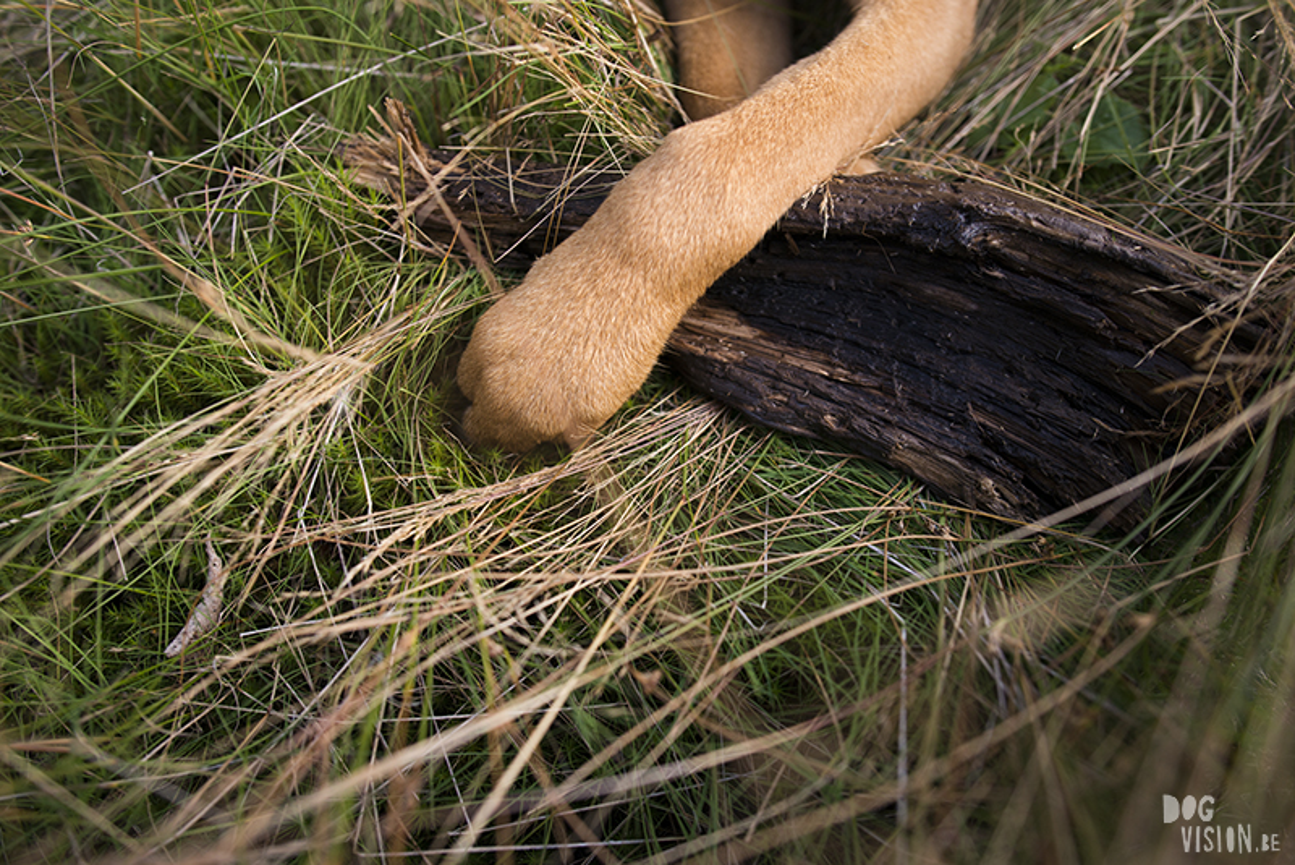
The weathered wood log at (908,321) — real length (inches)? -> 15.0 in.
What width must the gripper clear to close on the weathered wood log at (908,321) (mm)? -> 116 mm.
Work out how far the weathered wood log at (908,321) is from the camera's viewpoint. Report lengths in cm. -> 32.6 cm.
